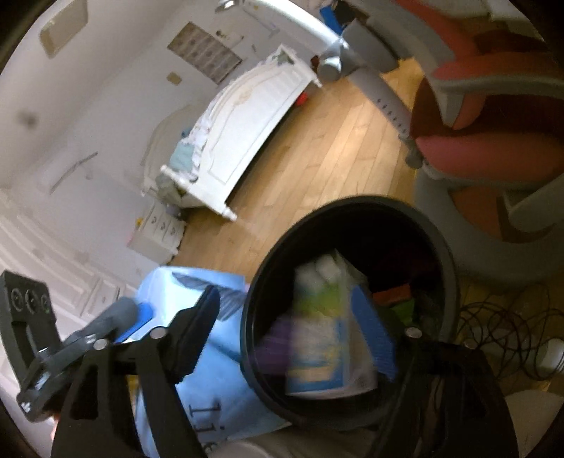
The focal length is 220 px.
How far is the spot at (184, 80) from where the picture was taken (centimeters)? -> 290.1 centimeters or so.
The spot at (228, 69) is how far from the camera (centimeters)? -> Estimated at 298.4 centimeters.
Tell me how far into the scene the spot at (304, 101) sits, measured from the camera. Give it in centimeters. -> Maybe 210.4 centimeters.
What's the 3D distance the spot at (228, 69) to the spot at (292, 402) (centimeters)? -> 431.9 centimeters or so.
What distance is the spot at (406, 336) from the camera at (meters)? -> Depth: 0.073 meters.
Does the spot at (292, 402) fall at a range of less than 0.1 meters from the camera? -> no
